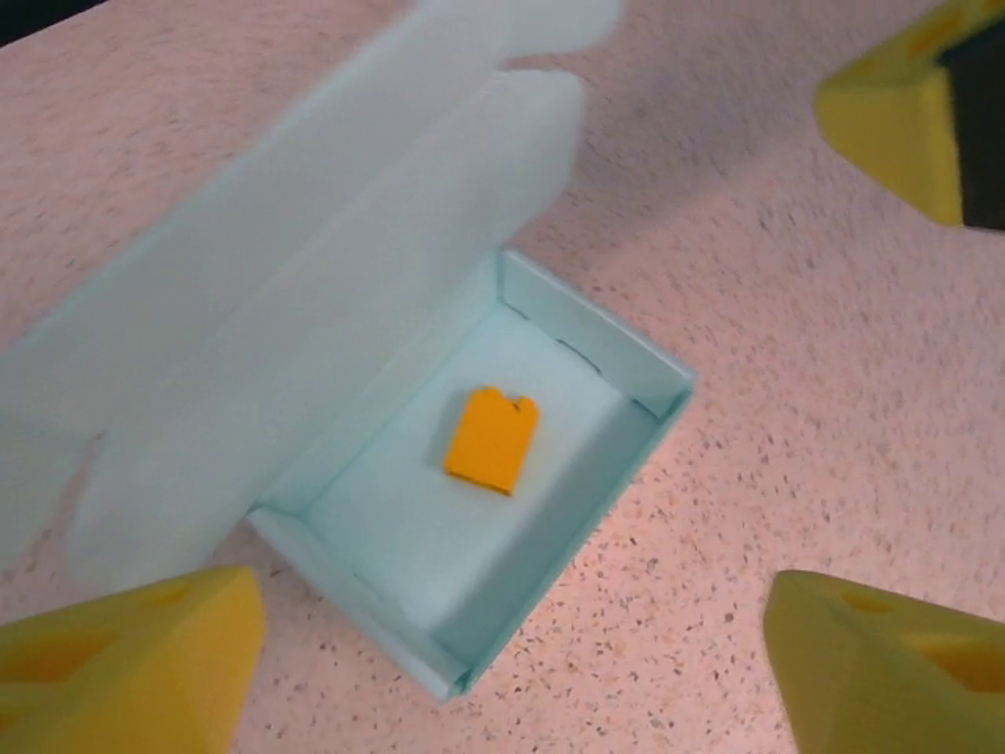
> Along the image's horizontal, which way should someone push the yellow studded block located at (493, 435) to move it toward the lid located at (248, 318), left or right?
left
> If this camera image were flipped horizontally once, which side of the lid located at (248, 318) would the yellow studded block located at (493, 435) be on: left or right?
left
> If you stood behind the camera looking the way it points, which hand would be on the side of the box located at (274, 362): right or left?
left
